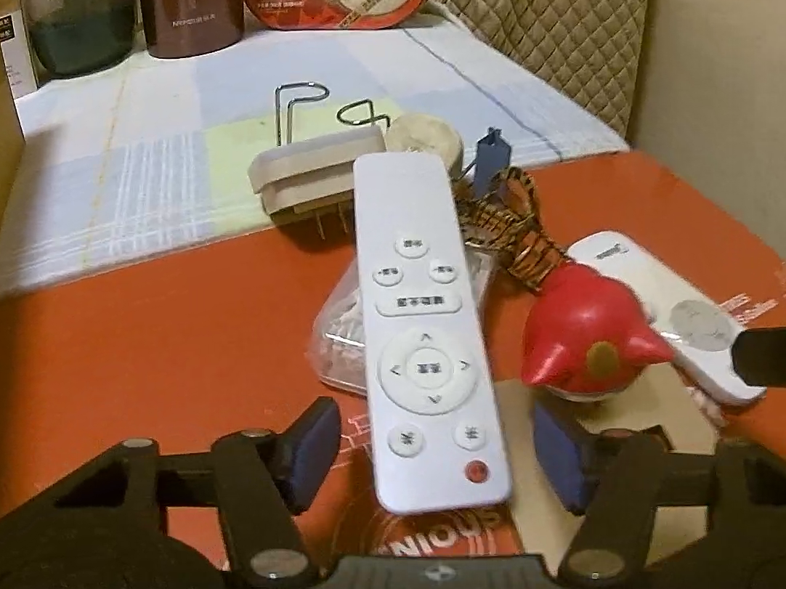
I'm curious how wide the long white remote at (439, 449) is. 3.8 cm
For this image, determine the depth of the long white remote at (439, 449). 15.4 cm
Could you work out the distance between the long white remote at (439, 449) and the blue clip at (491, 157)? 18.0 cm
